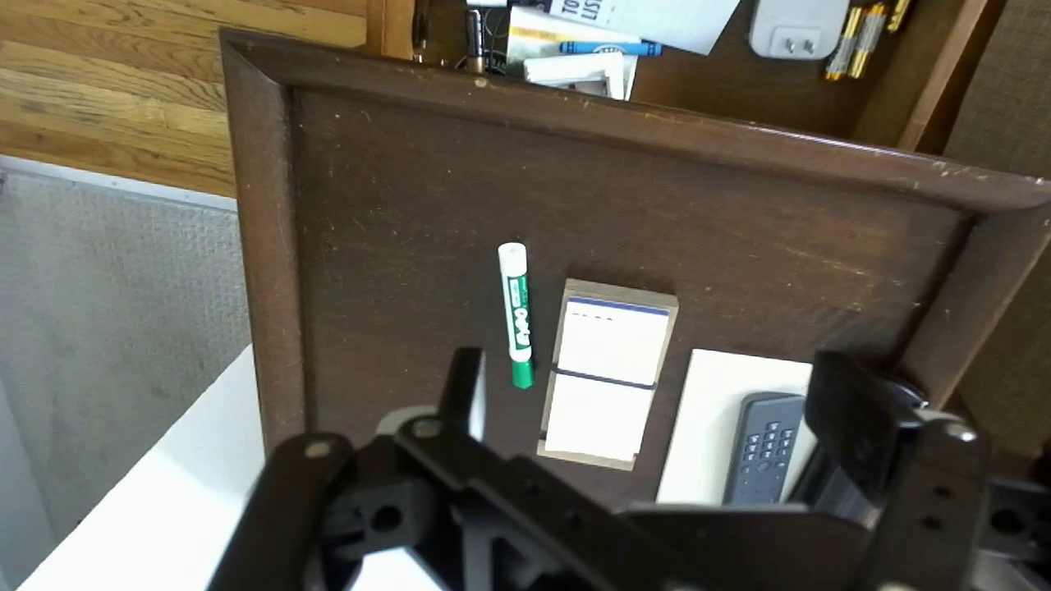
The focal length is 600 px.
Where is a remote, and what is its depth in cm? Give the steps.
Pixel: (766, 452)
Opposite edges: (736, 444), (791, 456)
Apparent span = √((791 − 736)² + (456 − 444)²) = 56 px
Real span ≈ 4.5 cm
Depth = focal length × real span ÷ apparent span = 600 × 4.5 ÷ 56 = 48.2 cm
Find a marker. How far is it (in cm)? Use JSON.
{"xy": [516, 315], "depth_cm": 43.9}
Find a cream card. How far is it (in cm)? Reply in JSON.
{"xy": [706, 428], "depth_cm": 47.5}
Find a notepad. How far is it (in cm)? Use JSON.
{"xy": [612, 345], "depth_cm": 43.2}
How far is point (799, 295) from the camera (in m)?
0.418
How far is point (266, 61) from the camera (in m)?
0.362
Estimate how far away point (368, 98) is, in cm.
37.7
